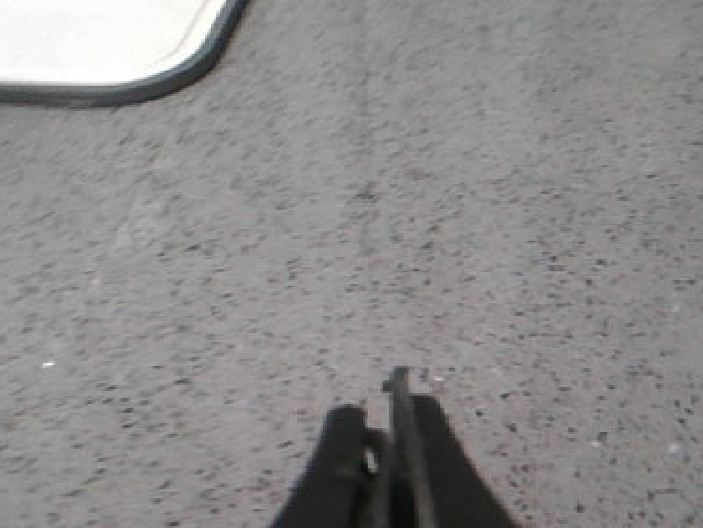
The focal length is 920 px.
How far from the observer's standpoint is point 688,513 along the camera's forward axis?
231 millimetres

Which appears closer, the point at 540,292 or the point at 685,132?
the point at 540,292

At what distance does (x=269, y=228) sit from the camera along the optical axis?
321mm

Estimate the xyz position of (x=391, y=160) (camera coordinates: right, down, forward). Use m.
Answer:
(0.015, -0.039, 0.349)

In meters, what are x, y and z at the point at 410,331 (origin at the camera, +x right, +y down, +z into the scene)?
(0.018, 0.020, 0.282)

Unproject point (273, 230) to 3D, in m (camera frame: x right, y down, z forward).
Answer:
(-0.027, -0.012, 0.320)

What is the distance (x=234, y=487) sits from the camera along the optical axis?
24.4 centimetres

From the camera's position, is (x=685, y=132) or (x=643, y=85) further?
(x=643, y=85)

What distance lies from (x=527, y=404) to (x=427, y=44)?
0.208 m

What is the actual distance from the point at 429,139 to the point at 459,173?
25mm

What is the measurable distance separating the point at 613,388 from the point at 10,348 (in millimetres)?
178

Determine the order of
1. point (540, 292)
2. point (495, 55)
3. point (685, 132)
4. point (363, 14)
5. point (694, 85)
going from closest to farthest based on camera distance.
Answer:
point (540, 292), point (685, 132), point (694, 85), point (495, 55), point (363, 14)

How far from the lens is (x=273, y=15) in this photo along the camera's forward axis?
0.440 meters

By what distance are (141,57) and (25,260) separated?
0.404 ft

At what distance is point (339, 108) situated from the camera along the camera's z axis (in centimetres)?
37.7

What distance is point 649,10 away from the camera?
1.403 ft

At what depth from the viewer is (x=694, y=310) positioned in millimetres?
283

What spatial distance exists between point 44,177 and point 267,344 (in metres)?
0.127

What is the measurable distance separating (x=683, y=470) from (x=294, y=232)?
146 mm

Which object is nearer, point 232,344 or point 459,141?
point 232,344

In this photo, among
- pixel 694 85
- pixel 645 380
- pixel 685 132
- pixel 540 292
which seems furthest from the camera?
pixel 694 85

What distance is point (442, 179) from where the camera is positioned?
1.109ft

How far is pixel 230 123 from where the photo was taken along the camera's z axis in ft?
1.221
